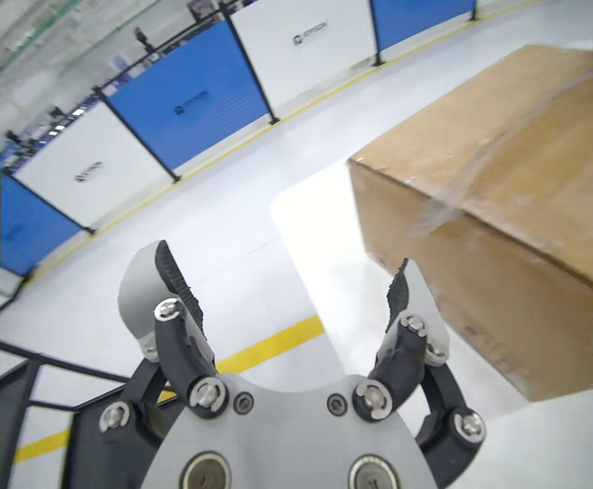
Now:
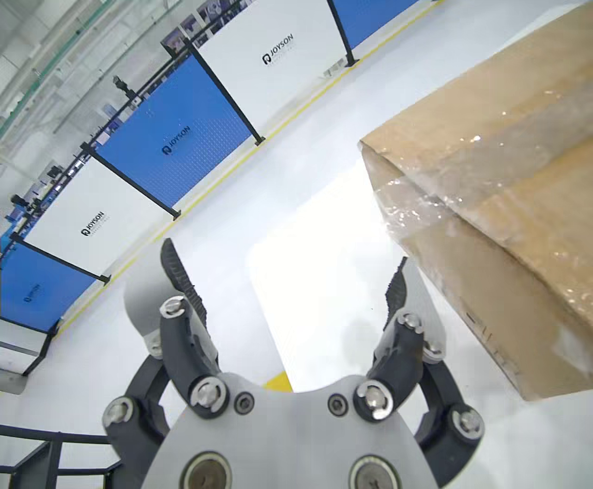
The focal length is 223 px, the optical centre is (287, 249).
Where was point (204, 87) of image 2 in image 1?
[229, 54]
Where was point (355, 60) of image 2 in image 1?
[382, 62]
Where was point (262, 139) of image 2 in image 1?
[277, 119]
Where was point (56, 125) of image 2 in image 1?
[63, 68]
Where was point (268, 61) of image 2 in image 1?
[298, 43]
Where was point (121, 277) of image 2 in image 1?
[110, 231]
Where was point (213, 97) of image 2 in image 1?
[237, 66]
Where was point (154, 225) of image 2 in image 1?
[152, 185]
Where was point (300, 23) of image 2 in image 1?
[337, 13]
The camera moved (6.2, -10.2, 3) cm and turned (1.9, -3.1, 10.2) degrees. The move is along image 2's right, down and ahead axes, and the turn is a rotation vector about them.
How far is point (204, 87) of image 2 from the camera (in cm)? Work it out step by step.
Same point in image 1: (229, 54)
Lens distortion: too large to triangulate
Estimated depth ≈ 218.9 cm
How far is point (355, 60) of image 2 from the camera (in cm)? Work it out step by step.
Same point in image 1: (382, 62)
Lens distortion: too large to triangulate
Estimated depth ≈ 254.4 cm
